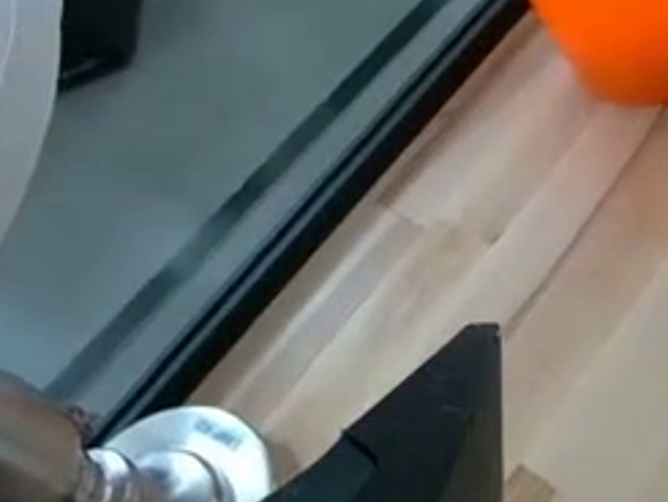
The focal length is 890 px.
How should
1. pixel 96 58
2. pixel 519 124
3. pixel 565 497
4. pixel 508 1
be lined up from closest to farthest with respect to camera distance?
pixel 565 497, pixel 519 124, pixel 508 1, pixel 96 58

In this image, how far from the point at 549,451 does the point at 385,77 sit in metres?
1.644

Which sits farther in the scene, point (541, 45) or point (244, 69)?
point (244, 69)

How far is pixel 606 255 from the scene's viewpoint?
42.5cm

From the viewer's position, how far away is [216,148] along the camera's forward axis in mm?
2101

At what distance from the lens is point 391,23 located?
6.742ft

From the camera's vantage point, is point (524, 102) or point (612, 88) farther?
point (524, 102)

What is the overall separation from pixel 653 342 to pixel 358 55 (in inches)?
68.19

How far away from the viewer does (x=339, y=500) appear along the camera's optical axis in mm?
66

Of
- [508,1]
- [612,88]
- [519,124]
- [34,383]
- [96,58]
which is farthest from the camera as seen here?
[96,58]

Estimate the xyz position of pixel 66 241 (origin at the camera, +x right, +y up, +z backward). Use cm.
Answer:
(-59.0, 2.6, -216.9)

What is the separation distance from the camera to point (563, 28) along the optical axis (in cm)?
44.2

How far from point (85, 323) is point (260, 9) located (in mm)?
903

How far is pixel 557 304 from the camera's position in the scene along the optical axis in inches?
16.69

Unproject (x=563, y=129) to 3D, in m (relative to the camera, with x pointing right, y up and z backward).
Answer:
(0.130, 0.069, -0.484)

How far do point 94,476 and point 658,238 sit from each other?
10.67 inches

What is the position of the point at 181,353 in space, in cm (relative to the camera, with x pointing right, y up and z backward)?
(-7.9, -5.5, -50.7)

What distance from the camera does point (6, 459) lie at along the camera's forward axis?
0.343 meters

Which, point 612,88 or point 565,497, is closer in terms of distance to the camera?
point 565,497

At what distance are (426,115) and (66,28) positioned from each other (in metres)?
1.976

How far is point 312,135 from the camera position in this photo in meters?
1.974

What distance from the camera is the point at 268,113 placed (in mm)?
2082

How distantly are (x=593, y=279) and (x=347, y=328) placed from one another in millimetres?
134
